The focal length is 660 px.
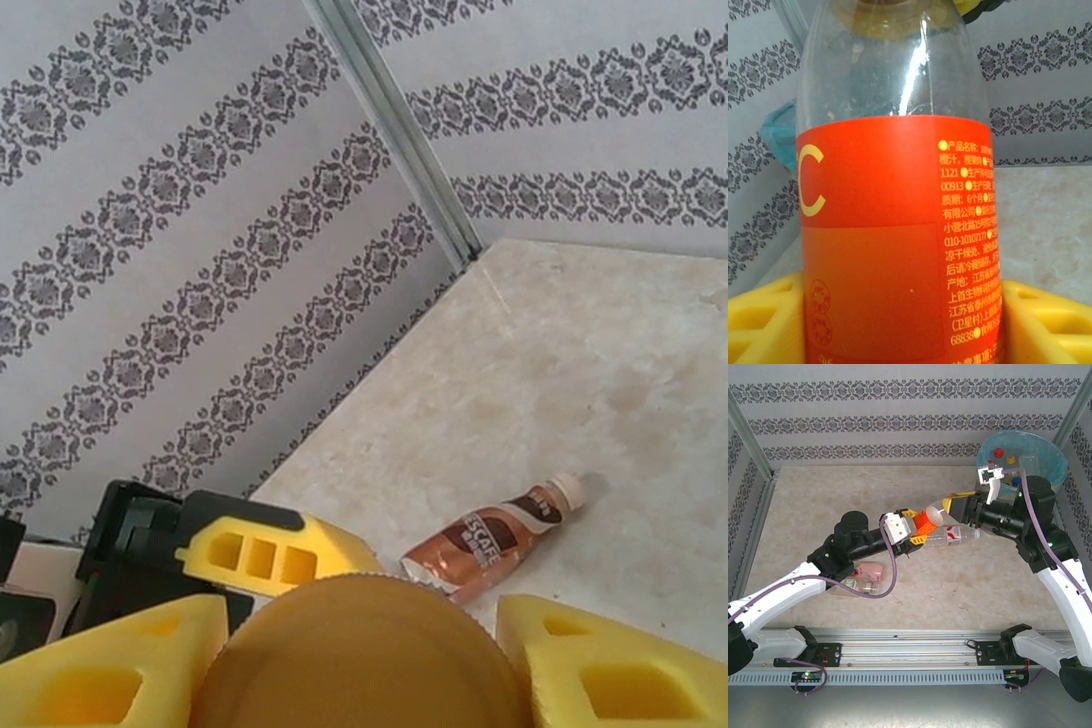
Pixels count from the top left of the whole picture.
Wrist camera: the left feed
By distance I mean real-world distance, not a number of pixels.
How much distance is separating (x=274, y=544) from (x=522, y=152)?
709 millimetres

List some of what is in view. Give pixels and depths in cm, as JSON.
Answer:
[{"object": "white cap", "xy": [567, 490], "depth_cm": 54.8}]

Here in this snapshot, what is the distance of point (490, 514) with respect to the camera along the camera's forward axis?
1.771 feet

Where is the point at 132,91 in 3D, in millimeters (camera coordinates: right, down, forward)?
(-254, -297, 718)

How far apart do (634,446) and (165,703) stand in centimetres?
57.7

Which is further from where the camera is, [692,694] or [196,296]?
[196,296]

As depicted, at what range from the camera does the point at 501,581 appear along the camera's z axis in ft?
1.765

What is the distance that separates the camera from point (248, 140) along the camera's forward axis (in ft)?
2.636

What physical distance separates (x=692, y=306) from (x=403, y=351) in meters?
0.358

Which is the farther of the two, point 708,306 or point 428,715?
point 708,306

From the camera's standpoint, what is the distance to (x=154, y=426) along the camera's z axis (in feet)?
2.655

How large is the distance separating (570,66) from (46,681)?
717 mm

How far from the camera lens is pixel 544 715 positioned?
0.063m

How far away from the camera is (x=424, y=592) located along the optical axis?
0.073 meters

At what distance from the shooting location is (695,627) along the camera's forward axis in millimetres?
444

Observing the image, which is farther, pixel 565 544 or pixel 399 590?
pixel 565 544

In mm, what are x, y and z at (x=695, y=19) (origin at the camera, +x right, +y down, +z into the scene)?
(271, -282, 539)

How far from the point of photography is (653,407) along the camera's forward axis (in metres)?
0.595
